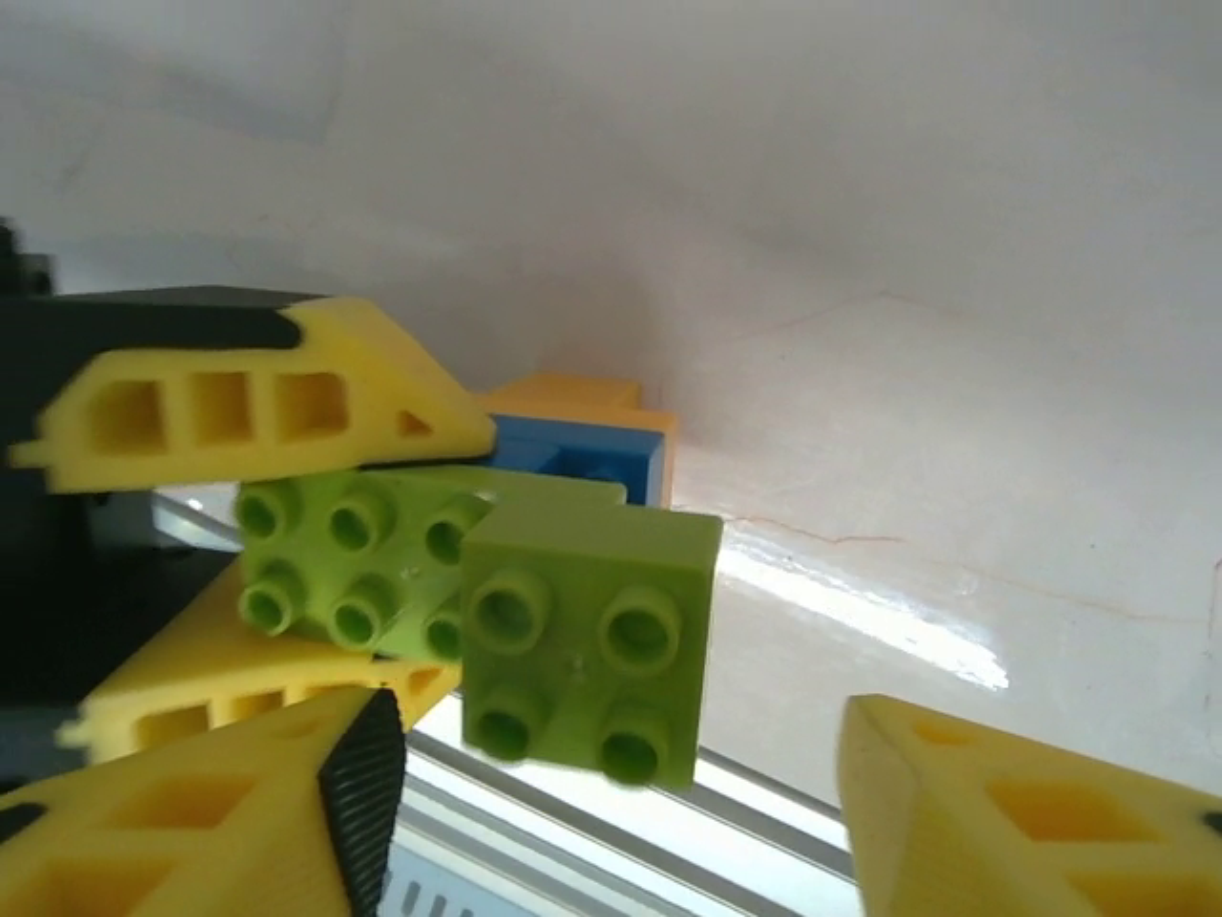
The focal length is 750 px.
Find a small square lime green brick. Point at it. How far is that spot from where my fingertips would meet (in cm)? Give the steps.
Where the fingertips would meet: at (618, 727), depth ≈ 9.4 cm
Small square lime green brick: at (587, 600), depth ≈ 9.2 cm
Ahead = object depth − fingertip depth = 9.2 − 9.4 = -0.2 cm
Right of the fingertips ≈ -0.4 cm
Down from the fingertips ≈ -1.6 cm
Straight-line distance = √(ahead² + right² + down²) = √((-0.2)² + (-0.4)² + (-1.6)²) = 1.7 cm
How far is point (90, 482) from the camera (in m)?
0.105
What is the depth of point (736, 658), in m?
0.226
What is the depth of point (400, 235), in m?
0.219
